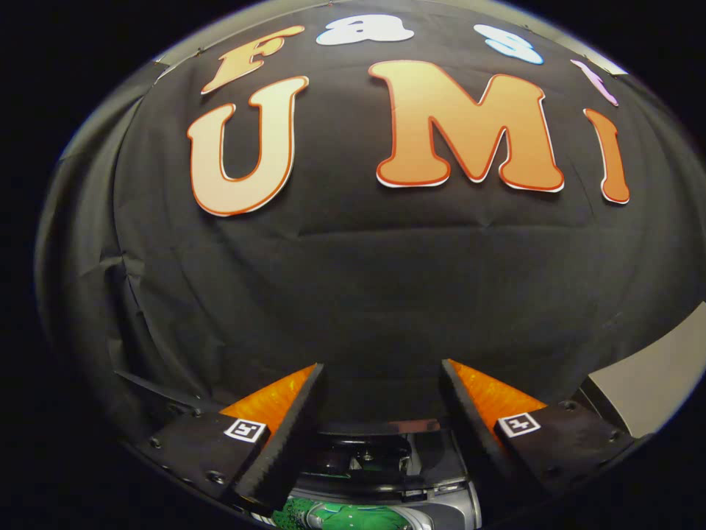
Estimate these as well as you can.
Of the surface at [285, 407] and the surface at [537, 156], the lower depth value goes to the surface at [285, 407].
The straight-line distance between the surface at [537, 156] and the black cloth wall near [383, 294] is 42.9 cm.
The photo places the black cloth wall near [383, 294] at a depth of 40.1 cm.
By my estimate, the surface at [440, 103] is 30.1 cm from the camera.
The vector from the surface at [529, 338] to the surface at [465, 343] has a length of 16.2 cm.
